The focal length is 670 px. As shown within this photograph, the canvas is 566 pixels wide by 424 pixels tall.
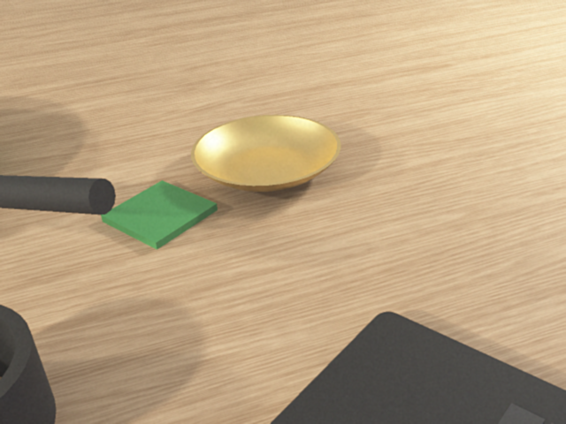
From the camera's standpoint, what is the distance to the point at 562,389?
1.061 feet

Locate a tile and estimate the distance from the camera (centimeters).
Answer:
(159, 214), 48.5 centimeters

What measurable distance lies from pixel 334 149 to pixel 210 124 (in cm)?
14.7

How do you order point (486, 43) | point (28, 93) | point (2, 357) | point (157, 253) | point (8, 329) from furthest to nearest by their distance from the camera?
1. point (486, 43)
2. point (28, 93)
3. point (157, 253)
4. point (2, 357)
5. point (8, 329)

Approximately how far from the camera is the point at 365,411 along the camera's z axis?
31.9cm

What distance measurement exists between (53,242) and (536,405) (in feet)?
1.082

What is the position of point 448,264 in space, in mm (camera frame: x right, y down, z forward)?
(106, 34, 428)

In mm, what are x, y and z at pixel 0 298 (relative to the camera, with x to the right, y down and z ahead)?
(-179, 55, 425)

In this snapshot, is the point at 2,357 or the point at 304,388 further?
the point at 2,357

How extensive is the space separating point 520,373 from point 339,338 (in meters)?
0.097

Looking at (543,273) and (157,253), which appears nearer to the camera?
(543,273)

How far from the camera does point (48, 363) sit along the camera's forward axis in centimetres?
37.4

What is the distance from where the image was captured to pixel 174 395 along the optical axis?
35.0 cm

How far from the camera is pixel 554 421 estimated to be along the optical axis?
0.308 m

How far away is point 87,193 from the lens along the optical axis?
15.24 inches

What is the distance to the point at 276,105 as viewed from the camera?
64.6 cm

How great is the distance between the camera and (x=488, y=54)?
727 mm

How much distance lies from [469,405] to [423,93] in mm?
395
